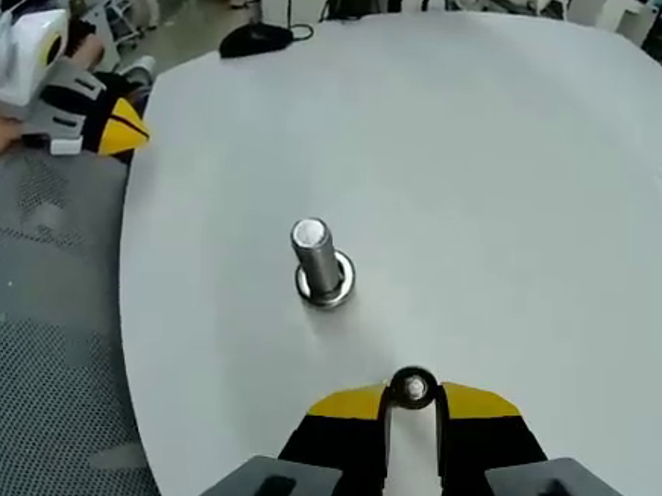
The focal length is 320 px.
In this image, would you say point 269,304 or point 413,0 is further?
point 413,0

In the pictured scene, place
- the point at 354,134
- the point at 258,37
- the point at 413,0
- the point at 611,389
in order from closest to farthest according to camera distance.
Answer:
the point at 611,389 < the point at 354,134 < the point at 258,37 < the point at 413,0

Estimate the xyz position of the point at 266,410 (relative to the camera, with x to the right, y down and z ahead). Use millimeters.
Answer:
(-42, 93, 168)

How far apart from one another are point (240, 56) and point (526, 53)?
1.388 feet

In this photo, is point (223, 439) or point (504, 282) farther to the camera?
point (504, 282)

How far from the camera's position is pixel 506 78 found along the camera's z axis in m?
0.31

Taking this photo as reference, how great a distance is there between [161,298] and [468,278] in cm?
21.7

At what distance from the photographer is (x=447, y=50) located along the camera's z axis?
0.35 metres

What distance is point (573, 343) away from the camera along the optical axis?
15.8 cm

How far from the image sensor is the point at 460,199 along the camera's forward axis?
0.22 metres

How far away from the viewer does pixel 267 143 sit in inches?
10.96

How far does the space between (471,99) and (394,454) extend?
0.33 meters

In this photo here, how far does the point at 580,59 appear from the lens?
1.160 ft

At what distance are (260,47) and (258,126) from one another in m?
0.19

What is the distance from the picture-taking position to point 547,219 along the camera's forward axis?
8.13 inches

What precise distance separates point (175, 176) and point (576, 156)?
1.274 ft

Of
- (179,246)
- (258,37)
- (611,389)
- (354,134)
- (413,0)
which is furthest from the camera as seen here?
(413,0)

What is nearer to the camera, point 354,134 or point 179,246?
point 179,246

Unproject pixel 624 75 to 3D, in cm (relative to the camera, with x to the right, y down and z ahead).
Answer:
(52.4, -33.6, 34.0)

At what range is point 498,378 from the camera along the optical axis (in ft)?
0.52

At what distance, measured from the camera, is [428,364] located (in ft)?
0.56

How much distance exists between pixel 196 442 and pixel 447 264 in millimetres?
201

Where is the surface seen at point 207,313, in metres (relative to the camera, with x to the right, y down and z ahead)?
(-0.085, 0.043, 0.203)
